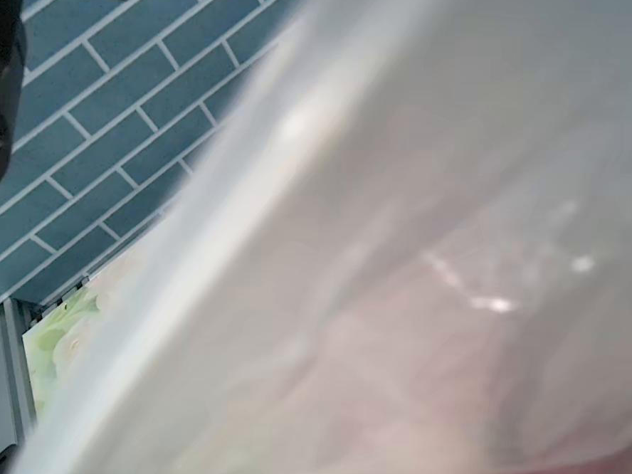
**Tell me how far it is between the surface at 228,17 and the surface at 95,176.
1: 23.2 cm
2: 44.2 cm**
1

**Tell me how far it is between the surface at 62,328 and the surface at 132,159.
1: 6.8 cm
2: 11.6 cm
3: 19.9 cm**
3

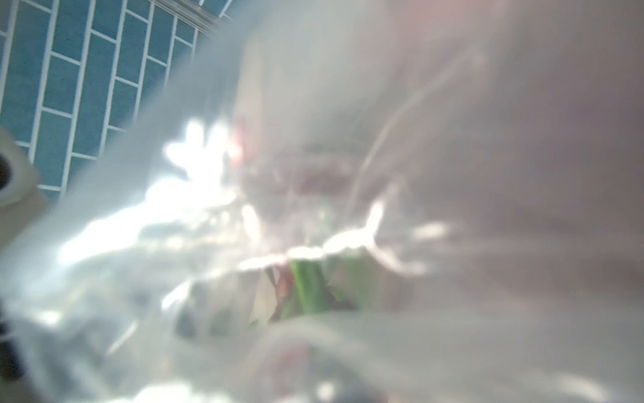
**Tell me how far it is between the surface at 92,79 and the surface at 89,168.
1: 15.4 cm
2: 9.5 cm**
1

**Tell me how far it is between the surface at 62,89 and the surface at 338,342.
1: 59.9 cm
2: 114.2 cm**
1

